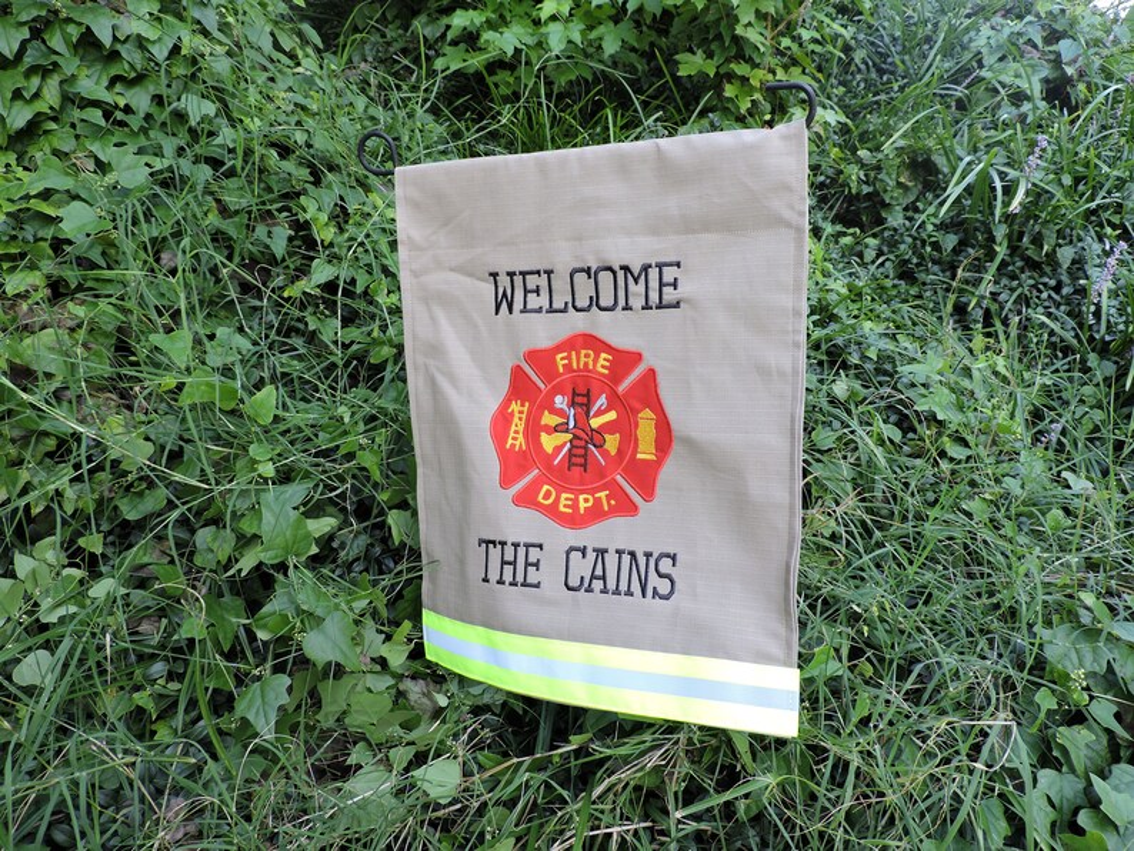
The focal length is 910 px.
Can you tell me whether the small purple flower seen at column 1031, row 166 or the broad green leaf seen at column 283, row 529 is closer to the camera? the broad green leaf
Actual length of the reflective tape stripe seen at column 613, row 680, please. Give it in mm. 274mm
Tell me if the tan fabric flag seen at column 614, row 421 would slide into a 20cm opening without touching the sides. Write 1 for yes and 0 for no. 0
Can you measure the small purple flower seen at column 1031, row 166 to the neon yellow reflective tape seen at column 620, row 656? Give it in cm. 82.8cm
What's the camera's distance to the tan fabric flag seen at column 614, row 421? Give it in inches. 26.9in
